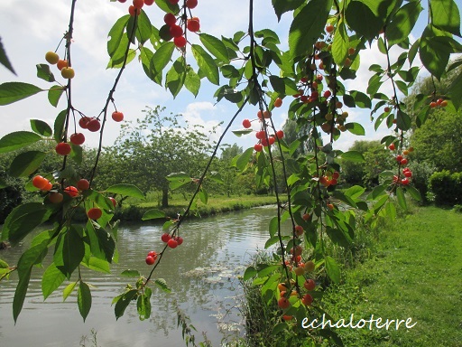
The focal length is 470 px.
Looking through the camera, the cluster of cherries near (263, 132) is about 1111 millimetres away.
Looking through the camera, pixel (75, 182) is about 714 millimetres away.
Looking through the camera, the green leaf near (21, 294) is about 647 millimetres away.
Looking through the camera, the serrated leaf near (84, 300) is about 775 millimetres away.
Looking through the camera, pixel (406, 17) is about 764 millimetres away.
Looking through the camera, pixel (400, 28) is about 766 millimetres away.
